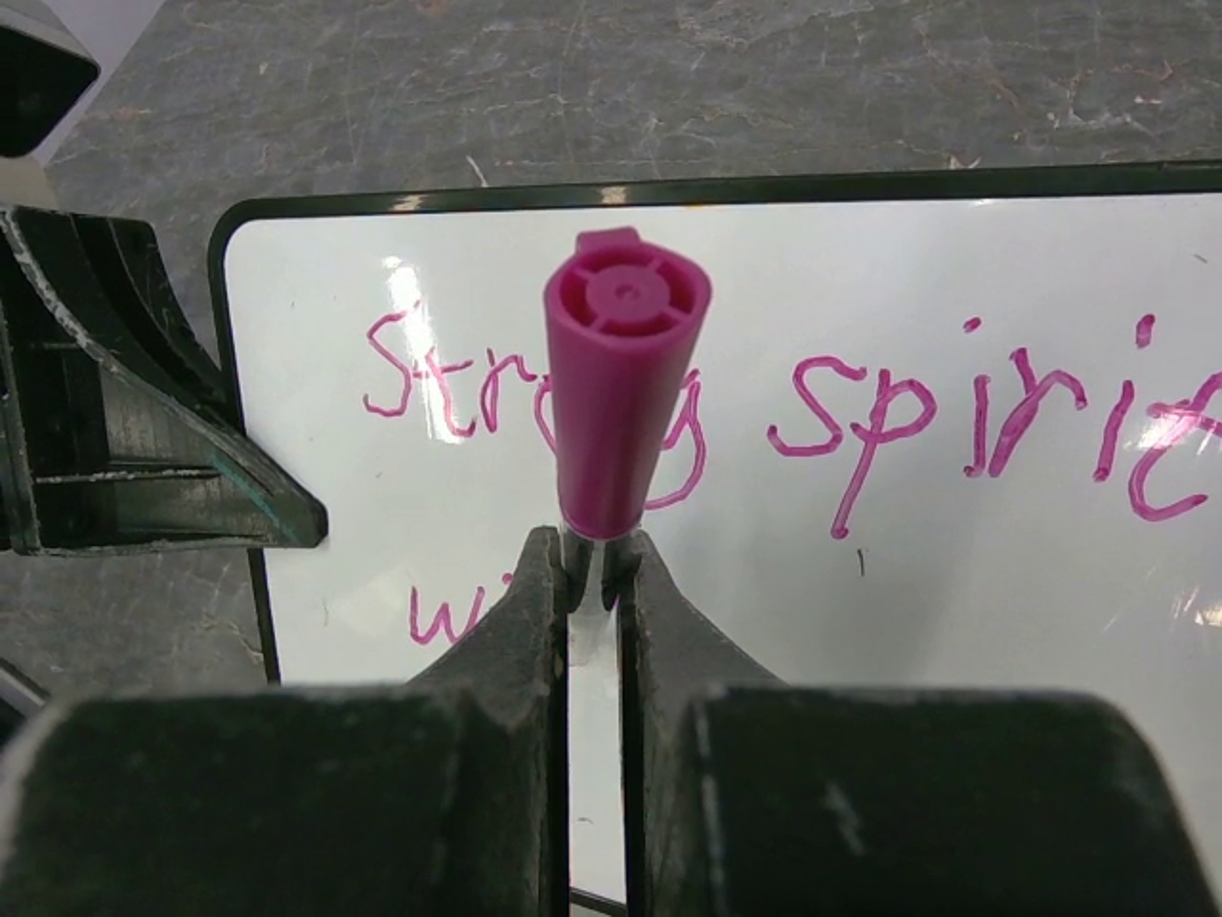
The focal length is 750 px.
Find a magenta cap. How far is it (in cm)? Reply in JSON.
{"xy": [625, 304], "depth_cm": 5.7}
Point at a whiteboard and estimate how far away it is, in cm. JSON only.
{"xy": [940, 467], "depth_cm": 15.9}
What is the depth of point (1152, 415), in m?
0.143
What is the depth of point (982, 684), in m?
0.166
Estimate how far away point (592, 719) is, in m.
0.211
